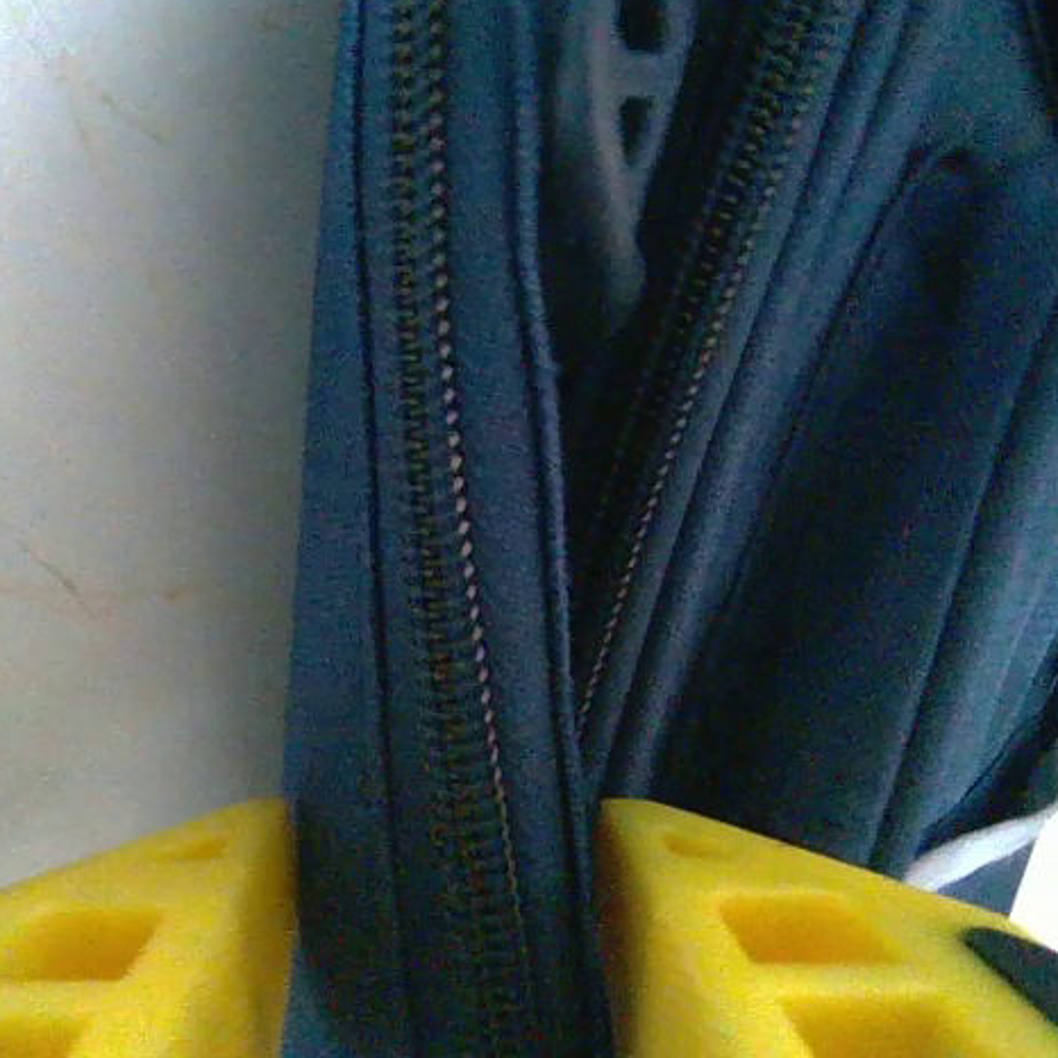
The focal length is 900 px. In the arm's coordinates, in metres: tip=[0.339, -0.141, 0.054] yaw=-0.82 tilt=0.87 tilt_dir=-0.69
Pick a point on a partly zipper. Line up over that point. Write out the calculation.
Partly zipper: pixel (788, 57)
Where the gripper would land: (445, 844)
Gap right in the image: about 0.052 m
Gap up in the image: about 0.077 m
Image right, in the arm's axes = (cos(yaw), sin(yaw)) = (cos(-0.82), sin(-0.82)) = (0.682, -0.731)
Image up, in the arm's axes = (-sin(yaw), cos(yaw)) = (0.731, 0.682)
Move = gap right * image right + gap up * image up = 0.052 * (0.682, -0.731) + 0.077 * (0.731, 0.682) = (0.092, 0.015) m
Target = tip + move = (0.339, -0.141) + (0.092, 0.015) = (0.431, -0.126) m
Length of the move = sqrt(0.092^2 + 0.015^2) = 0.093 m
Lined up before the move (within 0.02 m)? 0.093 >= 0.02, so no
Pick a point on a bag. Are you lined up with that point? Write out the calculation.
Bag: pixel (729, 393)
Where the gripper would land: (445, 844)
Gap right in the image: about 0.051 m
Gap up in the image: about 0.040 m
Image right, in the arm's axes = (cos(yaw), sin(yaw)) = (cos(-0.82), sin(-0.82)) = (0.682, -0.731)
Image up, in the arm's axes = (-sin(yaw), cos(yaw)) = (0.731, 0.682)
Move = gap right * image right + gap up * image up = 0.051 * (0.682, -0.731) + 0.040 * (0.731, 0.682) = (0.064, -0.010) m
Target = tip + move = (0.339, -0.141) + (0.064, -0.010) = (0.403, -0.151) m
Length of the move = sqrt(0.064^2 + (-0.010)^2) = 0.065 m
Lined up (within 0.02 m)? 0.065 >= 0.02, so no
